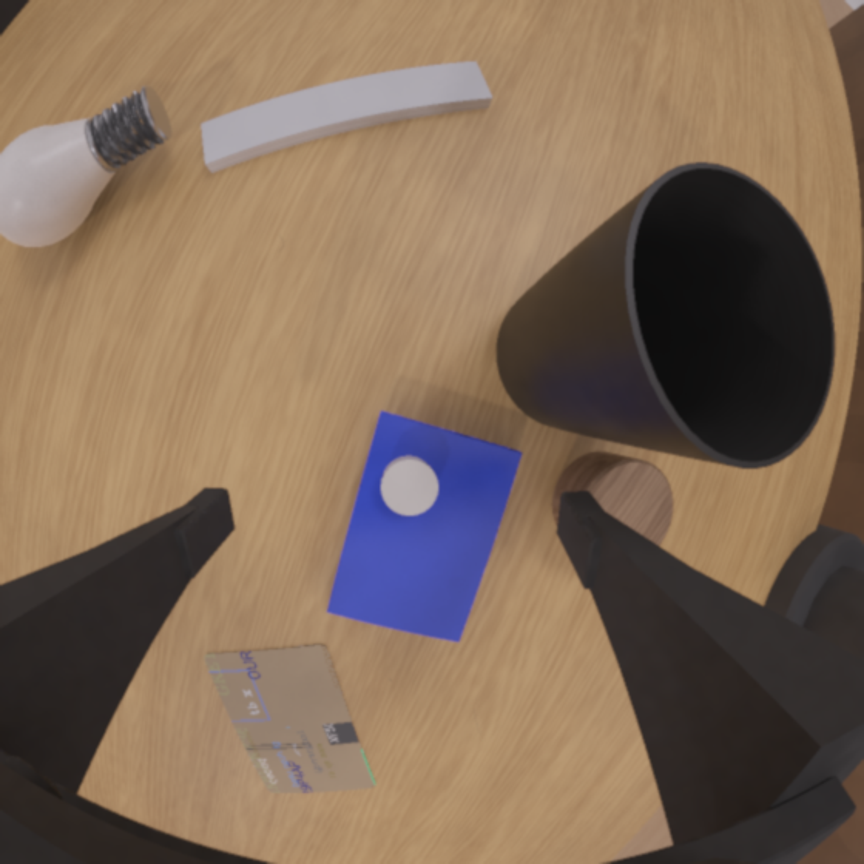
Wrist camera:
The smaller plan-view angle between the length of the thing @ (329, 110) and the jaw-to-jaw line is 15 degrees.
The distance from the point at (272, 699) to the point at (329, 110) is 233 mm.
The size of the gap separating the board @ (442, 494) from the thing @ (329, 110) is 109 mm.
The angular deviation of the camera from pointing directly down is 7 degrees.
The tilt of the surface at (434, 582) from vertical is 90 degrees.
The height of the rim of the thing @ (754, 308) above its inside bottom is 87 mm.
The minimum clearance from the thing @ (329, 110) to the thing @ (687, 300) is 80 mm.
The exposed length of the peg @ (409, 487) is 9 mm.
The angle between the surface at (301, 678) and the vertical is 90 degrees.
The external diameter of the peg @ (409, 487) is 17 mm.
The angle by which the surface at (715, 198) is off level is 90 degrees.
